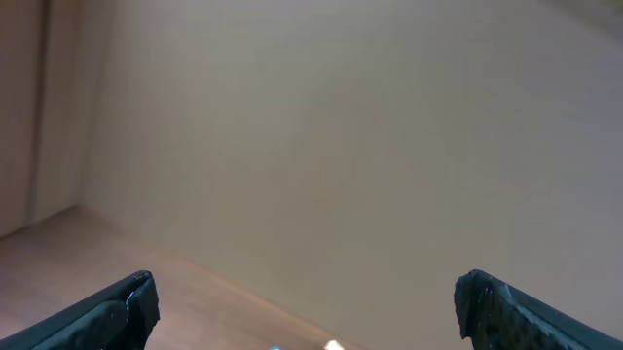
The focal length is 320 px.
Seen from the camera, of the spot at pixel x=41, y=24 and the spot at pixel x=124, y=146 the further one is the spot at pixel x=124, y=146.
Seen from the camera, of the spot at pixel x=289, y=150 and the spot at pixel x=111, y=228 the further one is the spot at pixel x=111, y=228.
Seen from the camera, of the spot at pixel x=29, y=231 and the spot at pixel x=56, y=57 the further one is the spot at pixel x=29, y=231.
